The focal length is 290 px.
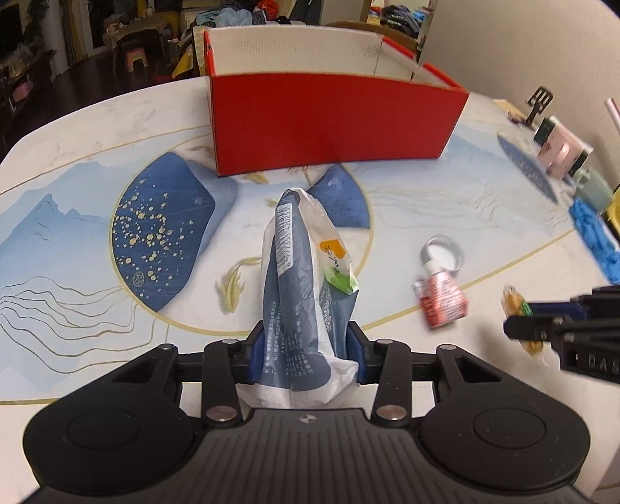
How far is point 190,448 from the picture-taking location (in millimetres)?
47

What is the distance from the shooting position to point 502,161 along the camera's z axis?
0.387 meters

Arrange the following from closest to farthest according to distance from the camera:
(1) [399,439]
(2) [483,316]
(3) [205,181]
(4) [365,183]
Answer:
(1) [399,439], (2) [483,316], (3) [205,181], (4) [365,183]

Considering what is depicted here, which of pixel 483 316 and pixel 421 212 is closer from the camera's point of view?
pixel 483 316

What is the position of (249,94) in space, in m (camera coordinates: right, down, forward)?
(-0.047, -0.131, 0.201)

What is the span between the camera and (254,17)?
4.030 ft

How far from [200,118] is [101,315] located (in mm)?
271

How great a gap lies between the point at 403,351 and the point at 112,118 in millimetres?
462

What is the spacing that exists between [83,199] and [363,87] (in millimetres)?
301

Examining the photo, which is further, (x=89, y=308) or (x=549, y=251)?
(x=549, y=251)

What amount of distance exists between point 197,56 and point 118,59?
1692 mm

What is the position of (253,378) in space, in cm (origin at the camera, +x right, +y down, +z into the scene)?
(-2.0, 4.4, 9.8)

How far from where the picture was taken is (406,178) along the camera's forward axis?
0.309m

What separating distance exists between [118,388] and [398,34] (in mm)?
1278

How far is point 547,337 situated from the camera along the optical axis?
13.1cm

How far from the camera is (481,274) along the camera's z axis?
24.6cm

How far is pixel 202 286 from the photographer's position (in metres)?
0.204

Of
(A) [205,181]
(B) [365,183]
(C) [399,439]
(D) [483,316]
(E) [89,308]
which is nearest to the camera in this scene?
(C) [399,439]

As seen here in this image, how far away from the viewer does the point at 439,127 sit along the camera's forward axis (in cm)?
29.1

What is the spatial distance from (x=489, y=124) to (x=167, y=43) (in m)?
2.527

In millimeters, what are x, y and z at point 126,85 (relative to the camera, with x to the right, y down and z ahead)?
(-1586, -1513, 1818)

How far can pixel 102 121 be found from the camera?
0.315m

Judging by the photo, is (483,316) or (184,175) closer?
(483,316)
